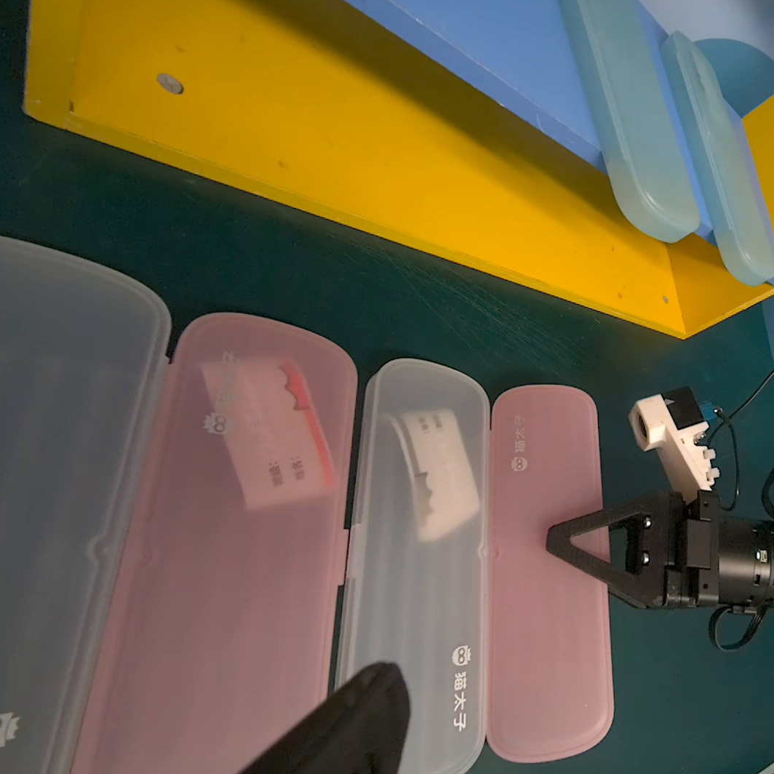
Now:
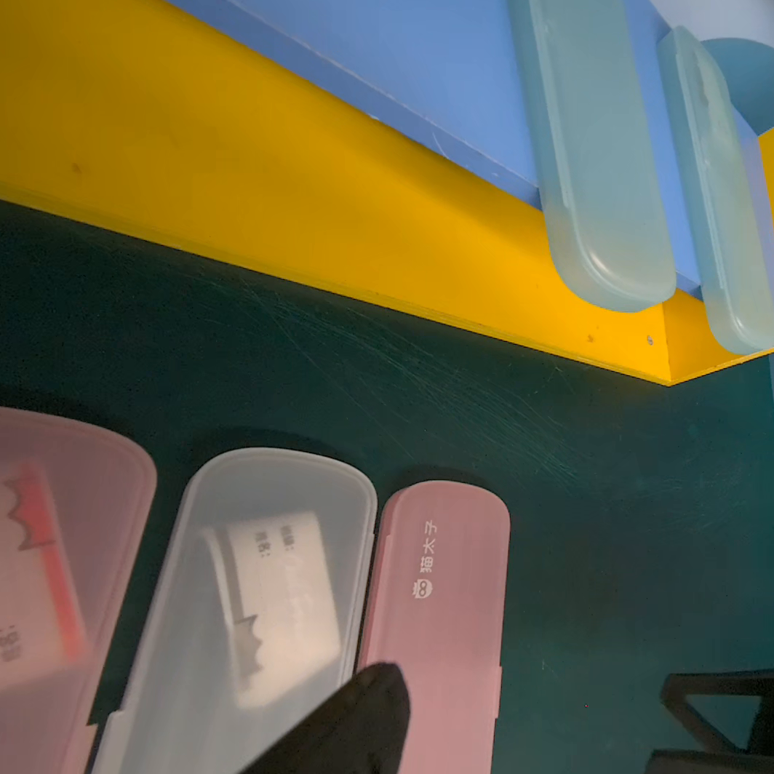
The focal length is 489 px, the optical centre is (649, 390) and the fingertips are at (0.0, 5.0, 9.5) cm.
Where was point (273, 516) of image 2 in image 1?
[425, 410]
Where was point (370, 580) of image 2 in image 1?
[490, 460]
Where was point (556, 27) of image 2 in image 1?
[602, 35]
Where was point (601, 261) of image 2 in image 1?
[653, 198]
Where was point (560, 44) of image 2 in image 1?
[607, 47]
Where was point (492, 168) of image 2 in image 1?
[572, 137]
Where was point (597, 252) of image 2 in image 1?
[649, 192]
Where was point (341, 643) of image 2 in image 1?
[480, 502]
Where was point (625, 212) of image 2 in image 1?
[664, 163]
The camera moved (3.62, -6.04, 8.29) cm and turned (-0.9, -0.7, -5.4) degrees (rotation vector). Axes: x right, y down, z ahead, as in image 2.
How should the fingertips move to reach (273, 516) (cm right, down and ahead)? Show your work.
Match in image 1: (425, 410)
Lens distortion: small
Without the rotation = (425, 410) rotated by (0.9, 0.7, 5.4) degrees = (432, 381)
Shift in x = 432 − 273 = 159 px
Pixels from centre = 432 − 649 = -217 px
Depth = (focal length × move right − pixels from centre × move ahead) ÷ shift = (489 × 3.62 − (-217) × 8.29) ÷ 159 = (1770.18 − (-1798.93)) ÷ 159 = 3569.11 ÷ 159 = 22.4 cm
Right of the camera ≈ -17.2 cm
Down from the camera ≈ 5.4 cm
From the fingertips = (right, down, depth) − fingertips = (-17.2, 5.4, 22.4) − (0.0, 5.0, 9.5) = (-17.2, 0.4, 12.9) cm
Would closing now pinch that exact spot? no
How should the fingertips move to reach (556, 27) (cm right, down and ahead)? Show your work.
Match in image 1: (602, 35)
Lens distortion: small
Without the rotation = (602, 35) rotated by (0.9, 0.7, 5.4) degrees = (642, 21)
Shift in x = 642 − 556 = 86 px
Pixels from centre = 642 − 649 = -7 px
Depth = (focal length × move right − pixels from centre × move ahead) ÷ shift = (489 × 3.62 − (-7) × 8.29) ÷ 86 = (1770.18 − (-58.03)) ÷ 86 = 1828.21 ÷ 86 = 21.3 cm
Right of the camera ≈ -4.0 cm
Down from the camera ≈ -14.9 cm
From the fingertips = (right, down, depth) − fingertips = (-4.0, -14.9, 21.3) − (0.0, 5.0, 9.5) = (-4.0, -19.9, 11.8) cm
Would closing now pinch that exact spot? no
